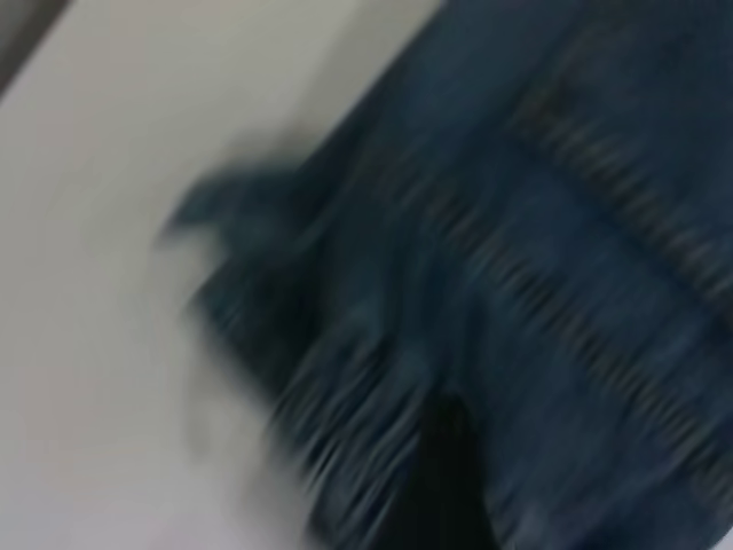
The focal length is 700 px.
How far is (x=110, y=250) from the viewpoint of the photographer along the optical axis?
0.264 m

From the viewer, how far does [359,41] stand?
254 mm

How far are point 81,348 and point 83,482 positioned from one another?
0.050 m

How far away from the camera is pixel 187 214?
26.2 cm

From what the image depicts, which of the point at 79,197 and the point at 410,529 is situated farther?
the point at 79,197

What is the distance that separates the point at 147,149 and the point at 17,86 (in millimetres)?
56

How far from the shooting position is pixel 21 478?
0.267 meters

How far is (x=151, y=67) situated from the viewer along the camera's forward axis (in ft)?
0.857

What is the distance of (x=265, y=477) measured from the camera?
0.263 m

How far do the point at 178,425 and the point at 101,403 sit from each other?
30 mm

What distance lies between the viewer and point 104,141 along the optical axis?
0.865 feet

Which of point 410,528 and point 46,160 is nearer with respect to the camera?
point 410,528

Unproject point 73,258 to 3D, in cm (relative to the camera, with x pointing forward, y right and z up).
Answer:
(26.5, -11.3, 0.9)

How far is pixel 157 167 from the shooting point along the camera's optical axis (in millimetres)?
262

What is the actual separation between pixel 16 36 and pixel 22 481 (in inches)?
6.63

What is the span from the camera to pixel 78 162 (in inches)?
10.42

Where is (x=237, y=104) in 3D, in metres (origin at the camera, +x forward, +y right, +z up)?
(0.259, -0.050, 0.065)

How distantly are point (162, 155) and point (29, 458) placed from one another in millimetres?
125

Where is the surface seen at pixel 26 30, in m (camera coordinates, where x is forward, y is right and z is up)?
(0.266, -0.131, 0.095)

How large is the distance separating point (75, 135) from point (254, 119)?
0.225 feet
